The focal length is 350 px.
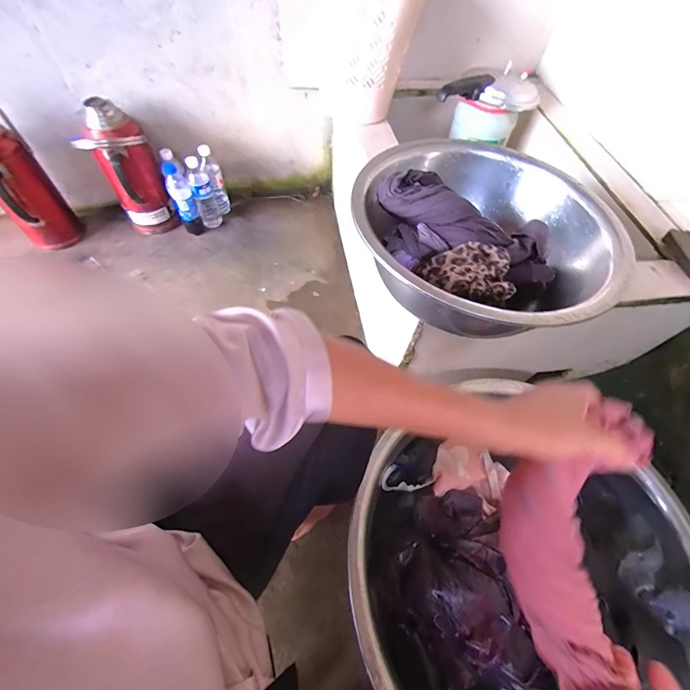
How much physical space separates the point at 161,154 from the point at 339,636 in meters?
1.31

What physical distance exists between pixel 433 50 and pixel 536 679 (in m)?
1.59

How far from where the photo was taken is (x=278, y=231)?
1158mm

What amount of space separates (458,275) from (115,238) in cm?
116.4

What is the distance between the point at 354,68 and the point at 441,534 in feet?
3.43

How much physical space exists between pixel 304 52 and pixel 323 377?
114.1 cm

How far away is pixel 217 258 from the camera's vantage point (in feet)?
3.70

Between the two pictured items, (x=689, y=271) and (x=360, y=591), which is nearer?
(x=360, y=591)

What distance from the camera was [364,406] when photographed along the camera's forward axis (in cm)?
29.8

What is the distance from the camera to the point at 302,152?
1.23m

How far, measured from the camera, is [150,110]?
985mm

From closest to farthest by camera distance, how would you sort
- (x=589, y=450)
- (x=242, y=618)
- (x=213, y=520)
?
1. (x=589, y=450)
2. (x=242, y=618)
3. (x=213, y=520)

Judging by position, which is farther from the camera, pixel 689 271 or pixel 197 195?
pixel 197 195

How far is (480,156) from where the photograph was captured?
0.64 m

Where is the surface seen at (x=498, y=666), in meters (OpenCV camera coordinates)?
(0.245, 0.512, 0.550)

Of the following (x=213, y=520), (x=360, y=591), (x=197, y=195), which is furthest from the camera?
(x=197, y=195)

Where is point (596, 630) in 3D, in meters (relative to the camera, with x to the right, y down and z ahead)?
(0.217, 0.247, 0.299)

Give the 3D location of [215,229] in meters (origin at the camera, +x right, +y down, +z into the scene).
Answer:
(-0.444, -0.396, 1.190)

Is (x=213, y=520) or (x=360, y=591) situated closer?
(x=213, y=520)

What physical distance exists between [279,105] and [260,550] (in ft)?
4.03

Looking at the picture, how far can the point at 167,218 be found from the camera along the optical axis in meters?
1.13

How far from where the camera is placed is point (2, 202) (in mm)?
942

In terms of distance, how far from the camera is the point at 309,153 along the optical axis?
1234mm
